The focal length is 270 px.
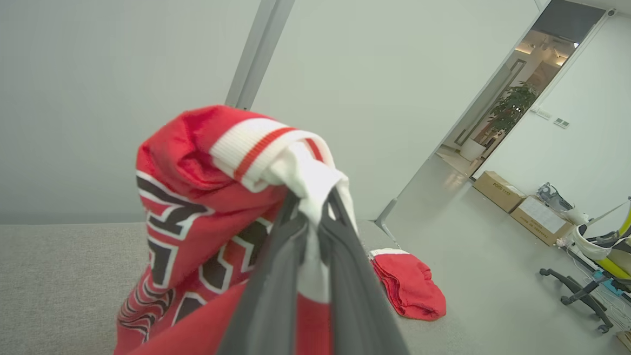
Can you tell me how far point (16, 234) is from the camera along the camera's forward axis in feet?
1.020

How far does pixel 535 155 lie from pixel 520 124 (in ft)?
1.675

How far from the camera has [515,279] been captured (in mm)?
2112

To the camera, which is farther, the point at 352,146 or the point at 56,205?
the point at 352,146

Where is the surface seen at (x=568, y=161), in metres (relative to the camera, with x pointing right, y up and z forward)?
(3.240, 0.207, 3.372)

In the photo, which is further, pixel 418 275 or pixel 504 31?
pixel 504 31

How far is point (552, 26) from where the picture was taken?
3758 millimetres

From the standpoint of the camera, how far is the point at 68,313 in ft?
0.892

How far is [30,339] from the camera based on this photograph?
23.8 cm

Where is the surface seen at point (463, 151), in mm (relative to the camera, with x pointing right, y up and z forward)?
(2663, 469, 4808)

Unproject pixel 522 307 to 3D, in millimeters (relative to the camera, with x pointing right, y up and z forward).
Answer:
(1415, -888, 1810)

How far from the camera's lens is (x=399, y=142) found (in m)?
1.125

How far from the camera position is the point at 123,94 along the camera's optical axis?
0.521m

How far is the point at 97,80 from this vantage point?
48.2 cm

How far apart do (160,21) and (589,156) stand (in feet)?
15.042

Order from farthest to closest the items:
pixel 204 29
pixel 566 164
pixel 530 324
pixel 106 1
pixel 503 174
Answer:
1. pixel 503 174
2. pixel 566 164
3. pixel 530 324
4. pixel 204 29
5. pixel 106 1

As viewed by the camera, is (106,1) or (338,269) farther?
(106,1)

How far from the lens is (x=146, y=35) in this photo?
18.88 inches

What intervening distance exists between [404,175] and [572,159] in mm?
3483

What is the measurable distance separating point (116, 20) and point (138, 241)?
0.396 meters

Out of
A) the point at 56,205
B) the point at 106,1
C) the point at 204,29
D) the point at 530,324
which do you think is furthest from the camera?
the point at 530,324

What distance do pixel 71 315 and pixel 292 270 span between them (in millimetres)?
359

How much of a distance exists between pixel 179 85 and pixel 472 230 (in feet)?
9.117
